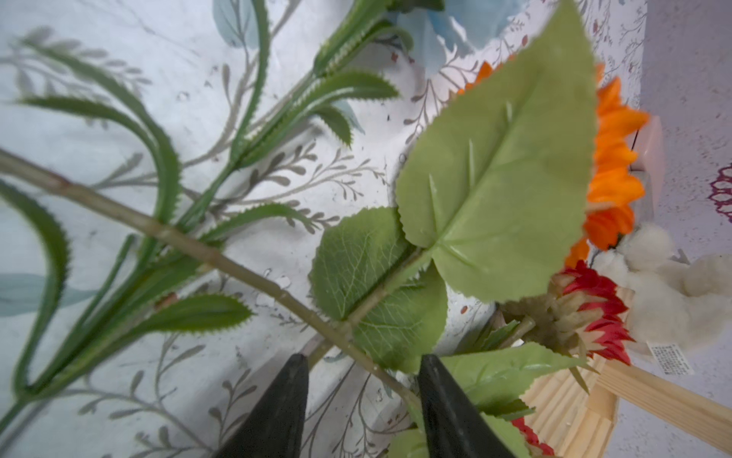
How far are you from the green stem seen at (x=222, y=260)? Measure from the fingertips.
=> 6.4 cm
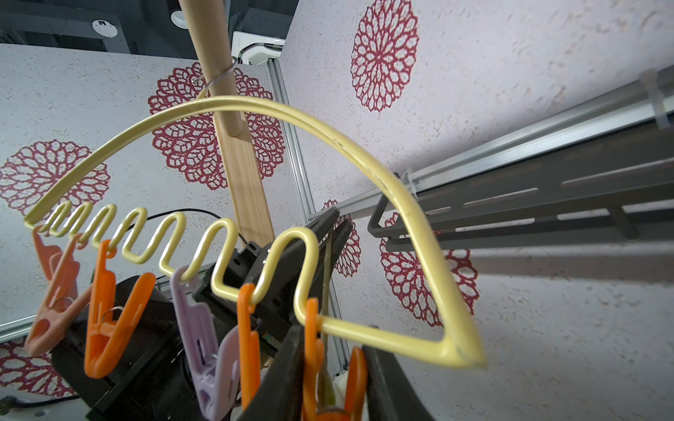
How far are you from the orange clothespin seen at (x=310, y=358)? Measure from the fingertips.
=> 1.3 cm
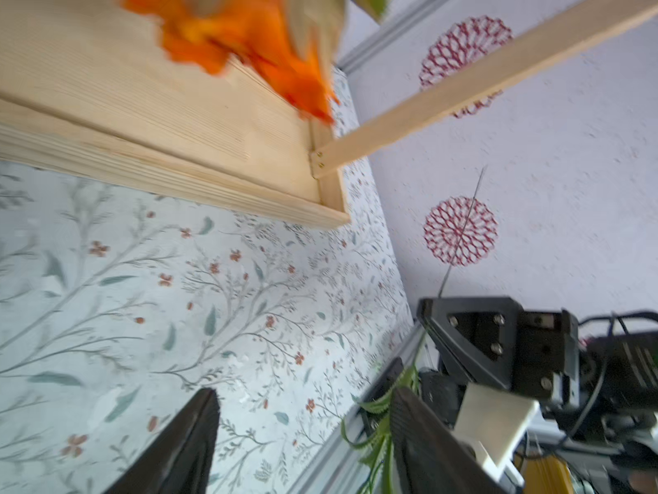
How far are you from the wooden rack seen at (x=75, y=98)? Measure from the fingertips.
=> 31.4 cm
